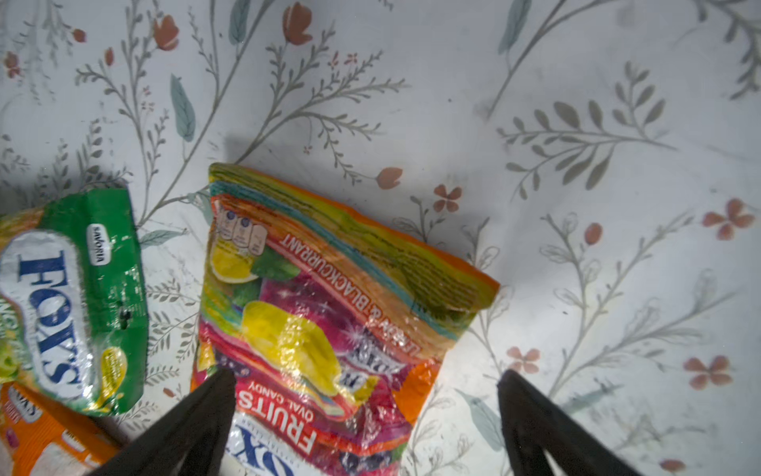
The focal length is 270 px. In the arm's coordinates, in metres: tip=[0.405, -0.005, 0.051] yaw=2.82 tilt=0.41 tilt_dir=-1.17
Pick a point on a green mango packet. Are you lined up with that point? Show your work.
Green mango packet: pixel (72, 290)
Spot straight below the gripper: (376, 370)
Offset right in the image: about -0.181 m
Offset up in the image: about 0.009 m
Image right, in the arm's axes = (cos(yaw), sin(yaw)) = (cos(2.82), sin(2.82)) = (-0.949, 0.316)
Image up, in the arm's axes = (-sin(yaw), cos(yaw)) = (-0.316, -0.949)
Move = offset right * image right + offset up * image up = -0.181 * (-0.949, 0.316) + 0.009 * (-0.316, -0.949) = (0.169, -0.066) m
Target = tip + move = (0.405, -0.005) + (0.169, -0.066) = (0.574, -0.071) m
Distance to move = sqrt(0.169^2 + (-0.066)^2) = 0.181 m
Lined up (within 0.02 m)? 0.181 >= 0.02, so no
